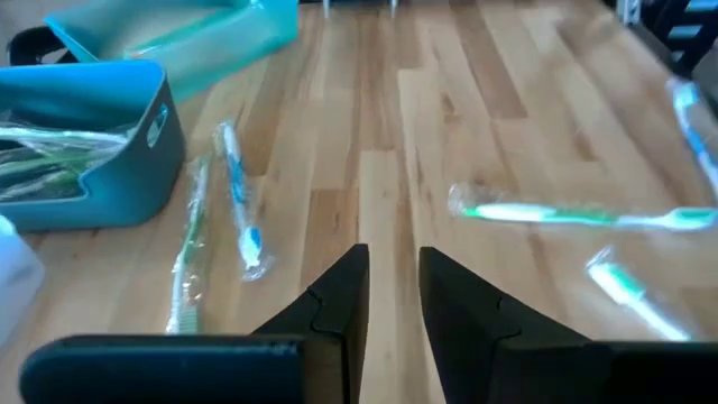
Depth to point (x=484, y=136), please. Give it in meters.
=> Approximately 0.365 m.
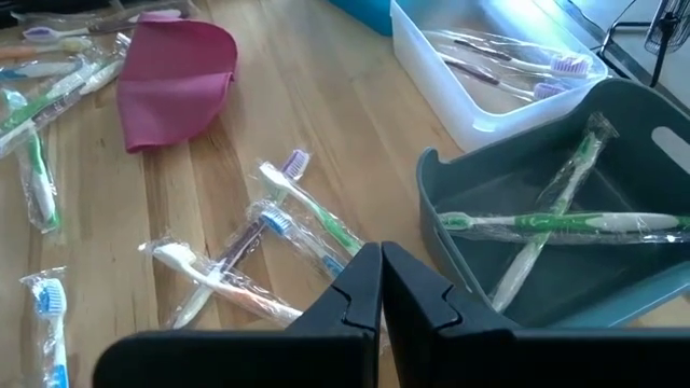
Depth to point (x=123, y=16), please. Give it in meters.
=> Approximately 0.424 m.
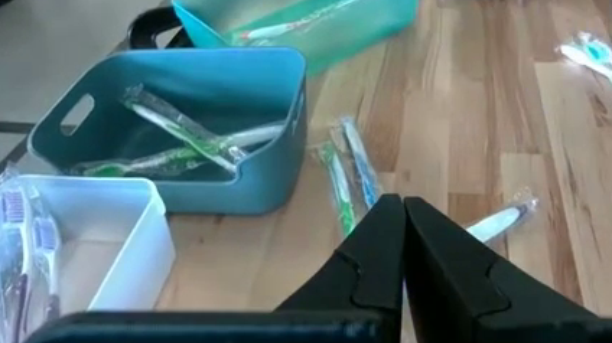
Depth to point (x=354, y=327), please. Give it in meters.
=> Approximately 0.036 m.
